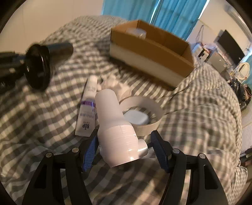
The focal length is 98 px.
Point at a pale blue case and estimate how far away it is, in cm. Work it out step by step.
Position in the image: (137, 117)
Endpoints: (124, 113), (148, 122)
Apparent size = √((148 − 124)² + (122 − 113)²) = 26 px
True size ≈ 4.8 cm
Depth = focal length × true size / apparent size = 98 × 4.8 / 26 = 18.1 cm
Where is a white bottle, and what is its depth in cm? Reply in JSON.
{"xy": [115, 126], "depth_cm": 9.7}
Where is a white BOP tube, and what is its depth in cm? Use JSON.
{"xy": [87, 107], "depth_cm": 15.9}
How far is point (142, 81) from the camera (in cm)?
25.9
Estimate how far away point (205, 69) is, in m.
0.320
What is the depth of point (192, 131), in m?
0.132
